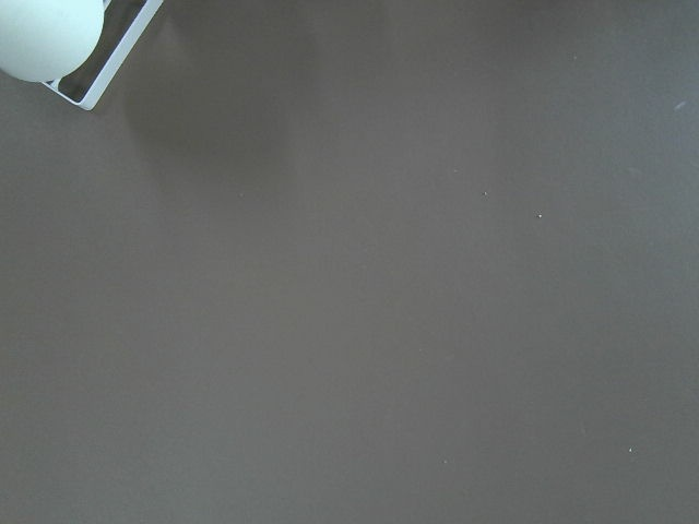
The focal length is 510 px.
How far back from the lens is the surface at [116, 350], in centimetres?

Around 37.1 cm.

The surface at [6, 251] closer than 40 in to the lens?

Yes.

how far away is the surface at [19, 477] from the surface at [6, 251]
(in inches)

Around 6.6 in.

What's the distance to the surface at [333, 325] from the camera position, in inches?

Around 14.4 in.

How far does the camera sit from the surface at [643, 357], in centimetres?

Around 36.1 cm.

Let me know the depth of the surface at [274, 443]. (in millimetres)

Around 369 mm.

